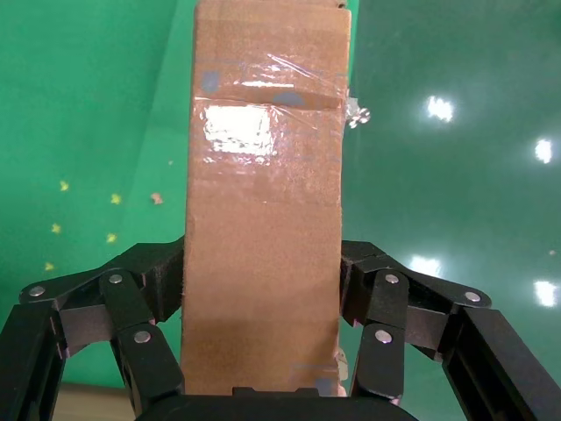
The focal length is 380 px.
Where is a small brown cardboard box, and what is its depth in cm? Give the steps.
Location: (263, 228)
Opposite edges: (187, 194), (339, 200)
Size in pixels = sqrt((339 - 187)^2 + (200 - 194)^2) = 152 px
True size ≈ 4.9 cm
Distance from the camera = focal length * true size / size in pixels = 380 * 4.9 / 152 = 12.3 cm
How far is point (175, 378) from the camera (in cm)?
7.7
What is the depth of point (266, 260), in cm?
12.3
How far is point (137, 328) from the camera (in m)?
0.090
